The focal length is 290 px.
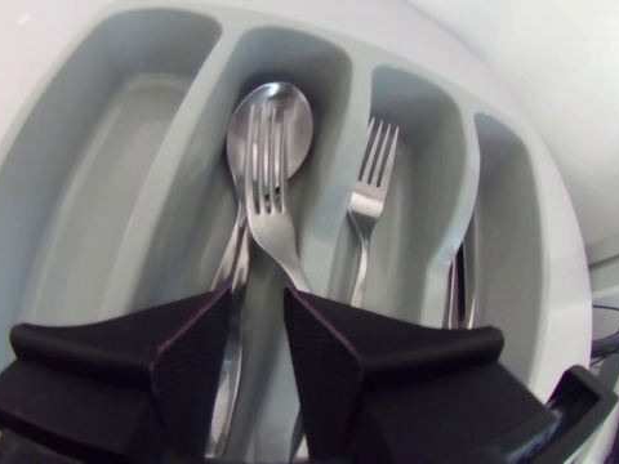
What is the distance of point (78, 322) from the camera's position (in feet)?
0.35

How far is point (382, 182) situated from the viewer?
0.499 feet

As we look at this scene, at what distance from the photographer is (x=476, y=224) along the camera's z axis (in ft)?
0.58

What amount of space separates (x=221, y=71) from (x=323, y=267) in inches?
3.65

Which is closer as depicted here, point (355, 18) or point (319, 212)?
point (319, 212)

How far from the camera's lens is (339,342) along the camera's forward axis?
6.2cm

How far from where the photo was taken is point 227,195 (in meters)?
0.14

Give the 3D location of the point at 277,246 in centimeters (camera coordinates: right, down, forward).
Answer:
(-1.3, 0.6, 12.5)

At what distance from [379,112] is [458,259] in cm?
10.0

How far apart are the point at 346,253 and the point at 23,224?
0.562ft

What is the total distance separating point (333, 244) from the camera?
0.12m

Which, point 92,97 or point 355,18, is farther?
point 355,18

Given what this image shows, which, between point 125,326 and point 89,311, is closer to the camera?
point 125,326

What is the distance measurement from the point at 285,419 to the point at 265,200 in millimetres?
97

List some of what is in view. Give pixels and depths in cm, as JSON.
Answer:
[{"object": "fork", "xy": [265, 181], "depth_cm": 13.5}, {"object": "knife", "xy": [457, 277], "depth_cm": 16.3}, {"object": "spoon", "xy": [293, 123], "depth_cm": 14.3}]

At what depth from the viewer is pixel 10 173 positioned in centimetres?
7.8

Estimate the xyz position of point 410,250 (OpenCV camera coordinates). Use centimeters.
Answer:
(5.4, 1.0, 15.1)

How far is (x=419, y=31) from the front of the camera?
259 millimetres
